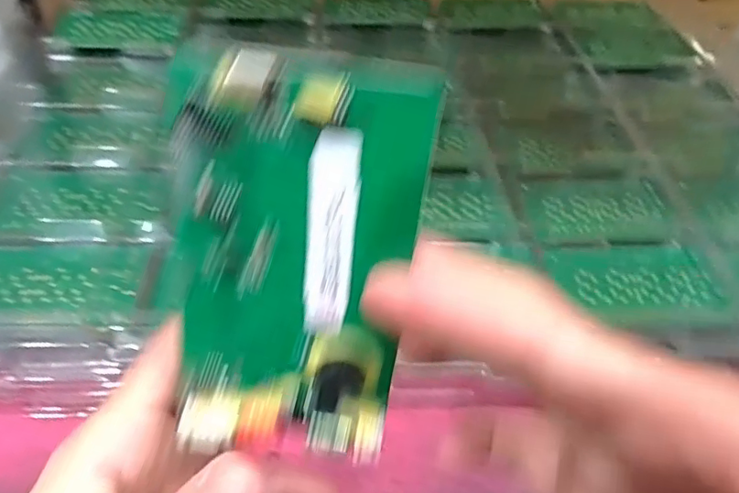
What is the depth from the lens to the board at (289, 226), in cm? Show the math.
Edge pixels: (310, 49), (310, 449)
True span across the view ≈ 10.2 cm
Apparent span = 449 − 49 = 400 px
Focal length ≈ 570 px
Depth = focal length × true span ÷ apparent span = 570 × 10.2 ÷ 400 = 14.5 cm
